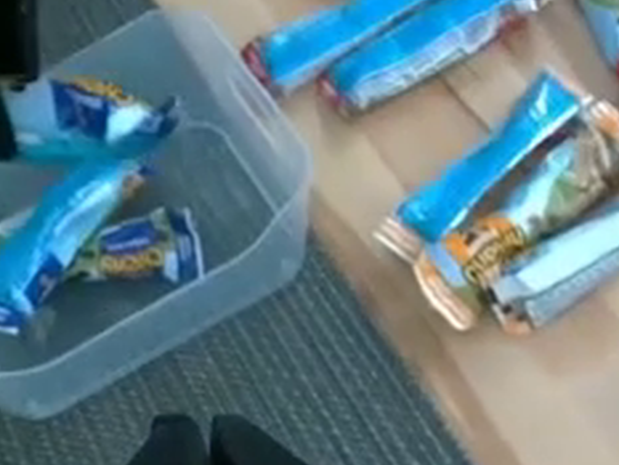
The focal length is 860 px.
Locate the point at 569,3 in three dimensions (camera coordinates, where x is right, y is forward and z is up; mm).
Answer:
(137, 521, 123)

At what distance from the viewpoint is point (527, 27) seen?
1.697ft

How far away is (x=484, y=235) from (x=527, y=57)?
132mm

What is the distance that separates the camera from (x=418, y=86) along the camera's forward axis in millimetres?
506

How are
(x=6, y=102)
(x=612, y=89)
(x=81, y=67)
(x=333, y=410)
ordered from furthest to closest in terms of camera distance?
(x=612, y=89), (x=81, y=67), (x=333, y=410), (x=6, y=102)

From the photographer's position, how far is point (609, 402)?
0.409 m

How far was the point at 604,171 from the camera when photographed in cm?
44.8

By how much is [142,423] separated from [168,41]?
0.653ft

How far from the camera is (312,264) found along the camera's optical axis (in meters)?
0.456

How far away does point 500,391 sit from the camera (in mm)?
415

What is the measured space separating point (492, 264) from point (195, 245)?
0.470 feet

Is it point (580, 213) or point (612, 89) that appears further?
point (612, 89)

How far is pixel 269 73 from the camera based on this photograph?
0.504m

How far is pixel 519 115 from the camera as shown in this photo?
0.460m

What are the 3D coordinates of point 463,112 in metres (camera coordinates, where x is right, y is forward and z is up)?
(0.078, 0.494, 0.062)

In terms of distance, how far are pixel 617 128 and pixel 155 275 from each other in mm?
239

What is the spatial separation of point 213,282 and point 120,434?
0.302 ft

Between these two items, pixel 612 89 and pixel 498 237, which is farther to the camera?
pixel 612 89

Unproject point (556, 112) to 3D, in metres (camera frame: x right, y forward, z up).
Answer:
(0.116, 0.459, 0.057)

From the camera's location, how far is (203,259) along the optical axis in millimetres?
460

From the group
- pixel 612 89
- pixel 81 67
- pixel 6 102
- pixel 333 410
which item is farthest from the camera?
pixel 612 89

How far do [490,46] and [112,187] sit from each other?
0.222 m
